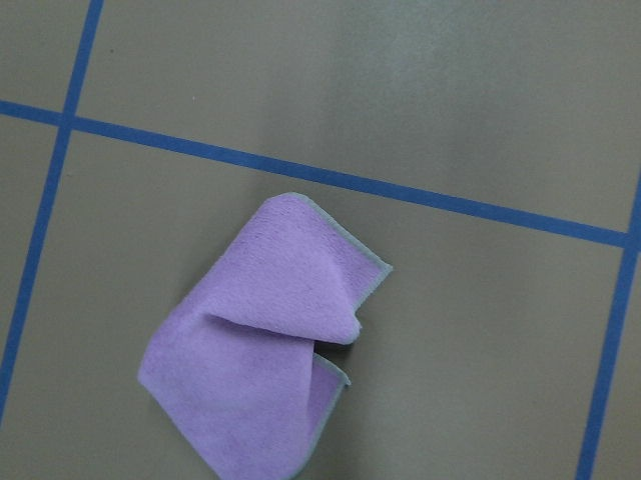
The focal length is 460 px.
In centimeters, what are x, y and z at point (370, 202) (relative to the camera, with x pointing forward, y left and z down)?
(31.9, -3.3, -2.5)

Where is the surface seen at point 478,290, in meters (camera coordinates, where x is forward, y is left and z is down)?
(0.312, -0.105, 0.035)

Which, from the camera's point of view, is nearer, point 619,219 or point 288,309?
point 288,309

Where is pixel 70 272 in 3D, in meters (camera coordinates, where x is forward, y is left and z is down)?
(0.332, 0.180, 0.024)

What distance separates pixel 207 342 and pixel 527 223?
0.721 feet

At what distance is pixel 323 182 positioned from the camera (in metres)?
0.322

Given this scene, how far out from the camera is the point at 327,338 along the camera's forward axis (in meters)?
0.285

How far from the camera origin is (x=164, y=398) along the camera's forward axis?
0.900ft

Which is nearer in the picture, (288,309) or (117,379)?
(288,309)

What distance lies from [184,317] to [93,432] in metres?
0.147

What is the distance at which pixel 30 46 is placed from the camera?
34.0cm

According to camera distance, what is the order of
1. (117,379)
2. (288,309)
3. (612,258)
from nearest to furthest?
(288,309) → (612,258) → (117,379)

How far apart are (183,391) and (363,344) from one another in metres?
0.120

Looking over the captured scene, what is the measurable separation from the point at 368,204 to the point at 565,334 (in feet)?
0.513

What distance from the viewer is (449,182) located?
12.42 inches

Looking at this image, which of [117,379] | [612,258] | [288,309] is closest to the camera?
[288,309]

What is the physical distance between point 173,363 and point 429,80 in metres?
0.246

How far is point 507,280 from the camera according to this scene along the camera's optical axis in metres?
0.310

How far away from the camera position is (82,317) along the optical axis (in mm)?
330

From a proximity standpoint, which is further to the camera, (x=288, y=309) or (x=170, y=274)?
(x=170, y=274)

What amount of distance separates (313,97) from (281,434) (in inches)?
8.83

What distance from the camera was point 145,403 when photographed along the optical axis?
326 mm

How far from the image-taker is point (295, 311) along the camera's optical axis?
277mm
